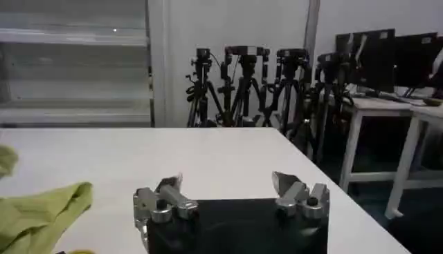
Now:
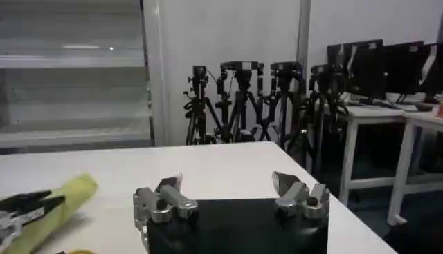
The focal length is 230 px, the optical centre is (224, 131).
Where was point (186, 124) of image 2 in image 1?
[187, 108]
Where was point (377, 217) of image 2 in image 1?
[376, 210]
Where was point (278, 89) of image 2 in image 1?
[283, 77]
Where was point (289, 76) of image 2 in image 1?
[295, 64]
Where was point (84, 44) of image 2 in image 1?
[86, 21]
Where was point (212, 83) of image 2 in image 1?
[215, 67]
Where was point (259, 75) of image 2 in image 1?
[264, 62]
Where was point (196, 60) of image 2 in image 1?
[200, 44]
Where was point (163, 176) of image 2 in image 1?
[160, 155]
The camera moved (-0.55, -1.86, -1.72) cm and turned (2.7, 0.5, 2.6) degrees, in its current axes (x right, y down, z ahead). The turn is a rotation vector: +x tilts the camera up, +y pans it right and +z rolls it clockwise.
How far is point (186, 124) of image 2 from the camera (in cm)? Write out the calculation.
Same point in image 1: (187, 108)
Lens distortion: small
Corrected for the turn = (187, 108) rotated by (-2.7, -0.5, -2.6) degrees = (184, 121)
Disparity in y = 121 - 124 = -3 px, too small to triangulate
Depth by eye ≈ 177.8 cm
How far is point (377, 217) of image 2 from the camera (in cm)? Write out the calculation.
Same point in image 1: (376, 210)
Lens distortion: small
Corrected for the turn = (376, 210) rotated by (-2.7, -0.5, -2.6) degrees = (379, 215)
Disparity in x = 379 - 377 = 2 px, too small to triangulate
Depth by eye ≈ 151.1 cm
